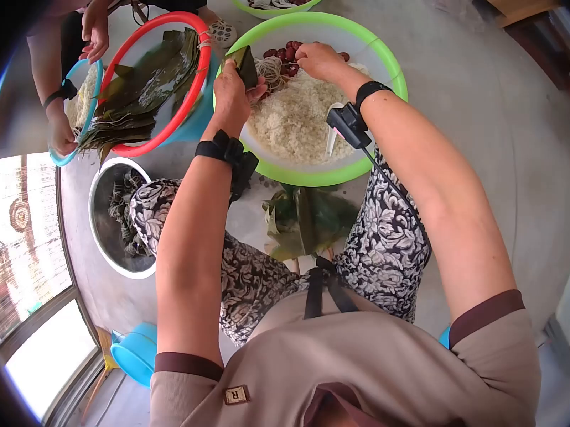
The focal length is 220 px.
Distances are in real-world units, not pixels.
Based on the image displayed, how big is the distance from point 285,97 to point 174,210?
12.03 inches

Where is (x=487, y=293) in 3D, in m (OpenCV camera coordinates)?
(0.167, 0.067, 0.114)

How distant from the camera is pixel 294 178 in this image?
0.394m

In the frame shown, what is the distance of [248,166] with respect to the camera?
0.337 metres

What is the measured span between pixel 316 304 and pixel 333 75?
13.81 inches

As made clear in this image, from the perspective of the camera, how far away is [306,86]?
15.29 inches

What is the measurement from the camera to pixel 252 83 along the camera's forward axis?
1.091ft

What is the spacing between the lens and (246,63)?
0.304 metres

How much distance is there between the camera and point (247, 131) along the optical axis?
1.433 ft

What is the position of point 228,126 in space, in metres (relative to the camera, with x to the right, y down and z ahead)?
(-0.078, -0.118, 0.276)

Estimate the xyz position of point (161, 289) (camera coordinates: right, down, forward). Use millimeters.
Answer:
(-144, 86, 211)

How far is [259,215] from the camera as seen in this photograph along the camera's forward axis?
2.552 feet

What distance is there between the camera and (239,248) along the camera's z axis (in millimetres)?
378

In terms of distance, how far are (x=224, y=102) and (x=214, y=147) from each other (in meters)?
0.076

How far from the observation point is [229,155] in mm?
277

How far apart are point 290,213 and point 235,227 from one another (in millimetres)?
225
